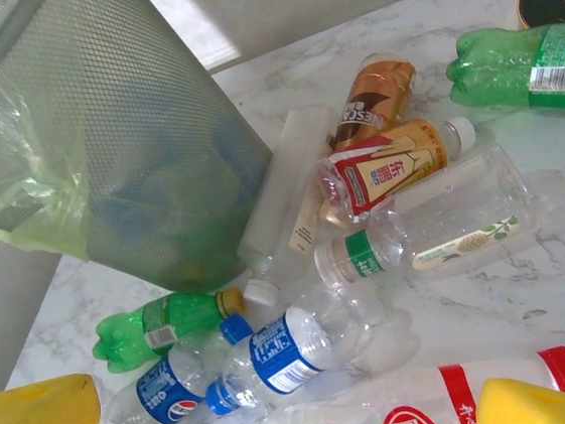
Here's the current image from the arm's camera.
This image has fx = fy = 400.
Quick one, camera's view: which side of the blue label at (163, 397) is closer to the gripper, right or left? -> right
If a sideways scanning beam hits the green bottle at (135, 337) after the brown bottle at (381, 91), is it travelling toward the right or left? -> left
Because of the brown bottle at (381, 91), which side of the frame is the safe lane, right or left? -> left
